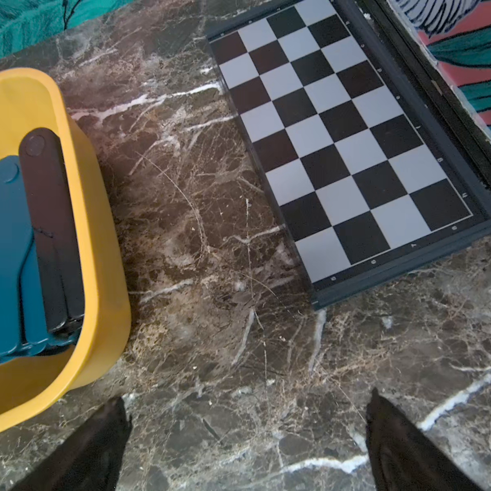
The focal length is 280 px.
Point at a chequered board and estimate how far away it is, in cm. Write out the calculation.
Location: (368, 198)
Edges: (261, 168), (400, 106)
Span in pixels = sqrt((400 - 261)^2 + (168 - 106)^2) = 152 px
Physical span ≈ 11.3 cm
Distance from the camera = focal length * physical span / span in pixels = 280 * 11.3 / 152 = 20.8 cm
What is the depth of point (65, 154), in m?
0.19
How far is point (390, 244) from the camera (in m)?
0.18
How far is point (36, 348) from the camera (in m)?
0.20
